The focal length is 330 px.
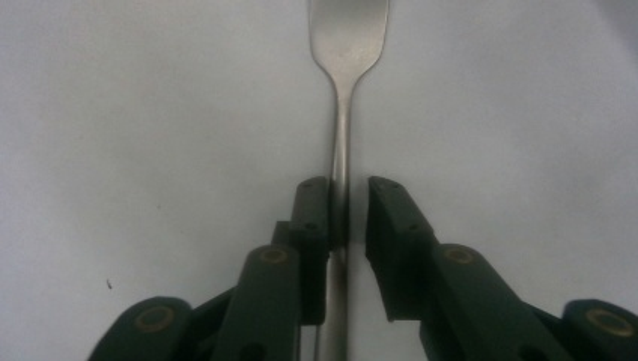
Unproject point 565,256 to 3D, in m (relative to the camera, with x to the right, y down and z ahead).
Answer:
(0.083, 0.026, 0.110)

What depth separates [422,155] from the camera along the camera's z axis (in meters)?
0.106

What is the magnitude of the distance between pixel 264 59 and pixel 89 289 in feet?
0.335

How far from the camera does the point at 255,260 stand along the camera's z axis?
0.213 ft

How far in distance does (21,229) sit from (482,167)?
0.159 meters

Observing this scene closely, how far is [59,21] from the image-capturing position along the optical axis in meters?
0.104

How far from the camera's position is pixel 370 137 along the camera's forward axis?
10.6cm

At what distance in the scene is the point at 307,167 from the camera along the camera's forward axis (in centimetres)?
10.8

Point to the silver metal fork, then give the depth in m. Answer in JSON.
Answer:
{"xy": [345, 113], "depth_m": 0.104}

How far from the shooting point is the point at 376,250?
8.2 centimetres

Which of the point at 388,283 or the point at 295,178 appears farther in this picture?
the point at 295,178

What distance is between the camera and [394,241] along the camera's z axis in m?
0.070

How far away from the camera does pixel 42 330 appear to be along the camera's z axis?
11.9 cm

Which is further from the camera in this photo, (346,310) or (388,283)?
(346,310)

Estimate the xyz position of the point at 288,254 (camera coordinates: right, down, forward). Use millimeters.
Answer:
(-6, 15, 67)

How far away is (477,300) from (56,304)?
0.457 feet
